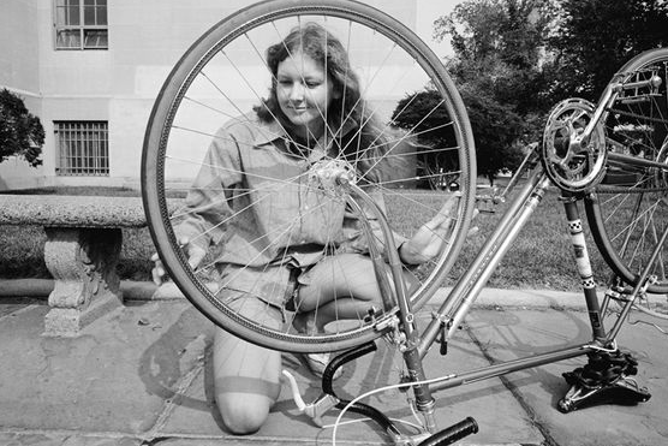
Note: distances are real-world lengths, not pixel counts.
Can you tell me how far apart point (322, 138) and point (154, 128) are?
32.6 inches

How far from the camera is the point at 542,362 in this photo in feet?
6.05

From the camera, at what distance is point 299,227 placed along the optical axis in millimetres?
2013

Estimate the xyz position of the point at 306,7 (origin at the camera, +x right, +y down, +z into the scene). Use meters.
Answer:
(-0.07, -0.56, 1.44)

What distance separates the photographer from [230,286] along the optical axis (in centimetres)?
205

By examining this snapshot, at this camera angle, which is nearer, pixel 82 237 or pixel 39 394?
pixel 39 394

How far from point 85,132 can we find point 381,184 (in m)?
14.3

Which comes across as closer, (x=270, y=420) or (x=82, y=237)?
(x=270, y=420)

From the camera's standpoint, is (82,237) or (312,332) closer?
(312,332)

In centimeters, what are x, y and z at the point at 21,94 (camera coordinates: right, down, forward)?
(-718, -295, 1302)

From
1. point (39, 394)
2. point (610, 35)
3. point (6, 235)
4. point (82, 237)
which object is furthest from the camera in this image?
point (610, 35)

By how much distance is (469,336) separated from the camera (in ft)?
9.06

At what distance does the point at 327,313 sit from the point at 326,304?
0.04 meters

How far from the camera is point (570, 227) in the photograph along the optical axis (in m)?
1.94

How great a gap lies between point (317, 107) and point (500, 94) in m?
19.1

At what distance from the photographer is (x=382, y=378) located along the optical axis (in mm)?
2300

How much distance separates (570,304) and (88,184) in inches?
529

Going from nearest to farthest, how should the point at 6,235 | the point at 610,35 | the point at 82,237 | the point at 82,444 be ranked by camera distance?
the point at 82,444, the point at 82,237, the point at 6,235, the point at 610,35

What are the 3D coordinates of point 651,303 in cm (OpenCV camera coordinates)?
(184, 47, 318)

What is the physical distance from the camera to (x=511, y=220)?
1.73 metres

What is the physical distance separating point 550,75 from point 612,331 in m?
17.9

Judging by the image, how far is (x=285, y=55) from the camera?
6.14 feet

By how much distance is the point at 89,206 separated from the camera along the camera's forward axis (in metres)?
2.61
